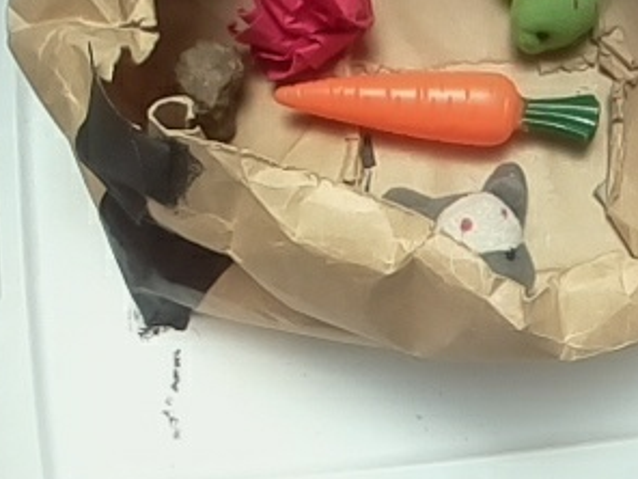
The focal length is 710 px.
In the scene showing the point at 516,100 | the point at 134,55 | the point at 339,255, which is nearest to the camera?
the point at 339,255

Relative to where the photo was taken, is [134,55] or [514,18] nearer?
[134,55]

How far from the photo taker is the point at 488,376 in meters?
0.277

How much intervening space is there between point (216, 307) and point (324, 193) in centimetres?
9.8

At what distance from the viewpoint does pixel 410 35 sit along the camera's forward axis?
31.2cm

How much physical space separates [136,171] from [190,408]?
0.124 m

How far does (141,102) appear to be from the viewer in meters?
0.233

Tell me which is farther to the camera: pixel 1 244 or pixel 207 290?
pixel 1 244

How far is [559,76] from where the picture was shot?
0.981 ft

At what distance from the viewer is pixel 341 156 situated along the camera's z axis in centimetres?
30.2

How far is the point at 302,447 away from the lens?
0.285 metres

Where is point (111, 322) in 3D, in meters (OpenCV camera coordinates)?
(-0.088, 0.035, 0.310)

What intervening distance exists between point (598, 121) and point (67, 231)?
8.93 inches

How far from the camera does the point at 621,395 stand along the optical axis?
10.45 inches

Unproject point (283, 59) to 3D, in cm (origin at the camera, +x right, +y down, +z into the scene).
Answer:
(-1.4, -7.1, 29.7)

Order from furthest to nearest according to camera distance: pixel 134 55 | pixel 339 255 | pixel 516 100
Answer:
pixel 516 100 > pixel 134 55 > pixel 339 255

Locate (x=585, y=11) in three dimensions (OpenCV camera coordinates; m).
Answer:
(0.103, -0.090, 0.277)

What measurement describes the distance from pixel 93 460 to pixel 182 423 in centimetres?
4.1

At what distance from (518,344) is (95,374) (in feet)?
0.635

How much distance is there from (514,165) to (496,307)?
0.419 ft

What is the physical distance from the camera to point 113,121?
21.0 cm

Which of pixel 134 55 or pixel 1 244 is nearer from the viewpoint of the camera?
pixel 134 55

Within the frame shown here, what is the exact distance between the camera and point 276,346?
29.5cm
